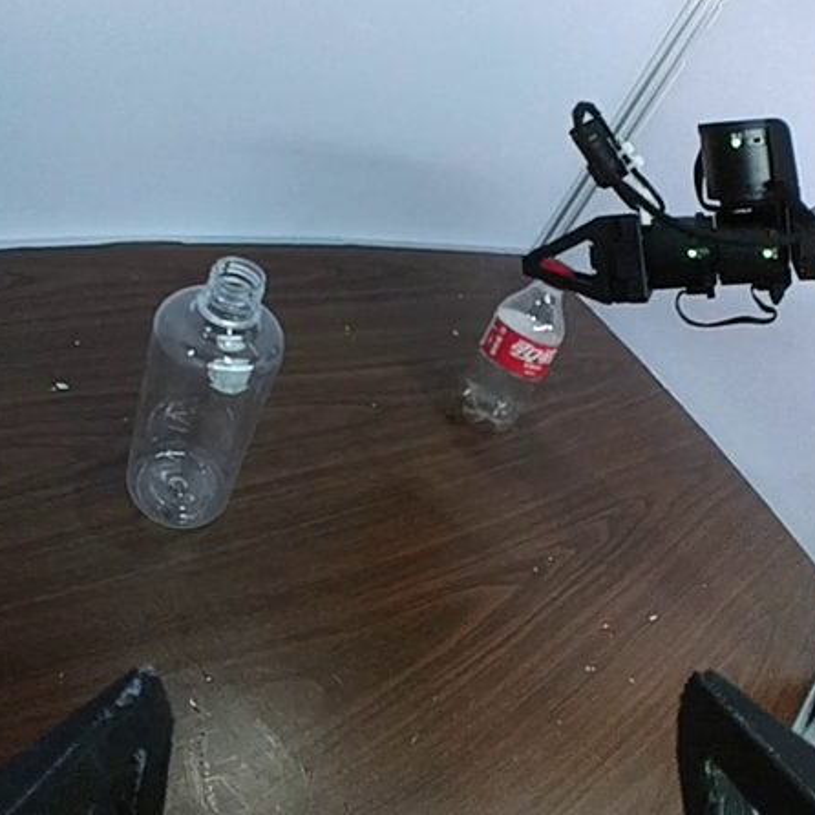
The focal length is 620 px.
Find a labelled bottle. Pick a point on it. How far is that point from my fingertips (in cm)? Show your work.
Where the fingertips would meet: pixel (424, 714), depth: about 9.3 cm
Labelled bottle: pixel (216, 340), depth: about 27.6 cm
Forward = object depth - fingertip depth = 27.6 - 9.3 = 18.3 cm
Right of the fingertips: about -9.5 cm
Down from the fingertips: about -7.8 cm
Total distance = sqrt(forward^2 + right^2 + down^2) = sqrt(18.3^2 + (-9.5)^2 + (-7.8)^2) = 22.0 cm
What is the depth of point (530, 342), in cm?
49.4
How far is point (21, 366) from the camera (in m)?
0.379
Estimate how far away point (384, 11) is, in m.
0.530
